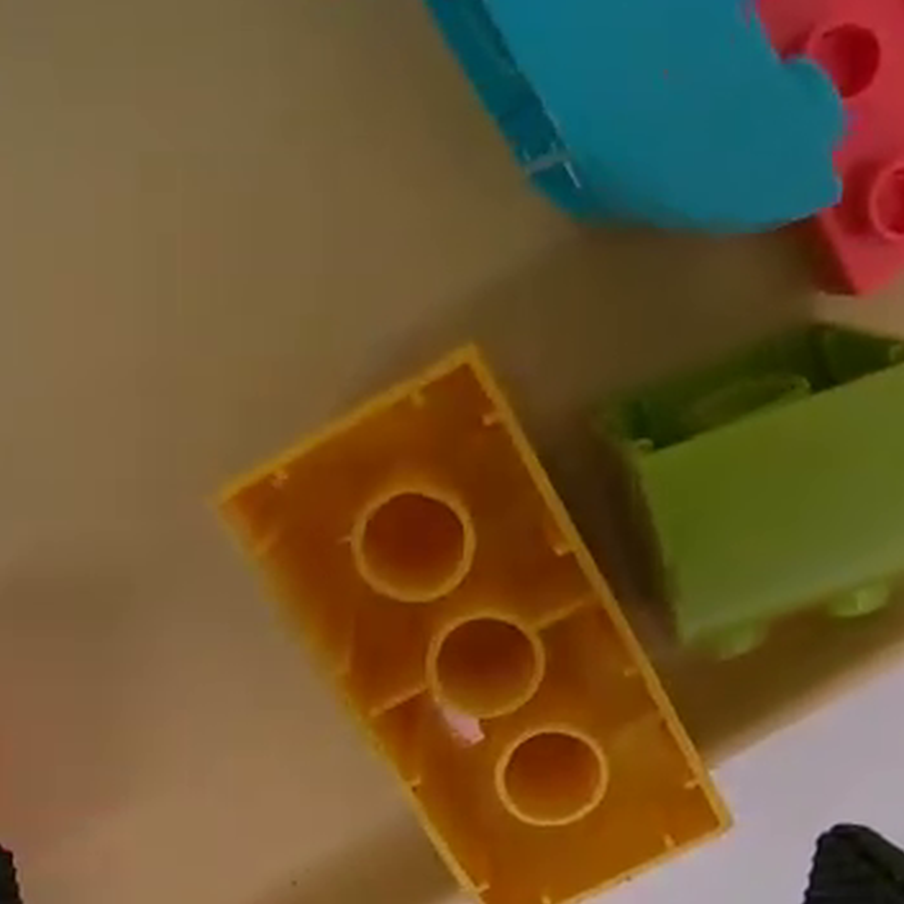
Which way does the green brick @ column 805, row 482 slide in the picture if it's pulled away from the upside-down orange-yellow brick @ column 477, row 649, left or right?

Right.

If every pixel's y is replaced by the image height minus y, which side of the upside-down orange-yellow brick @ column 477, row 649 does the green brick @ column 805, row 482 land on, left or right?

Right.

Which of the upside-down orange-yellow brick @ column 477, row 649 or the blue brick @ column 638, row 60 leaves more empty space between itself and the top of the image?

The upside-down orange-yellow brick.

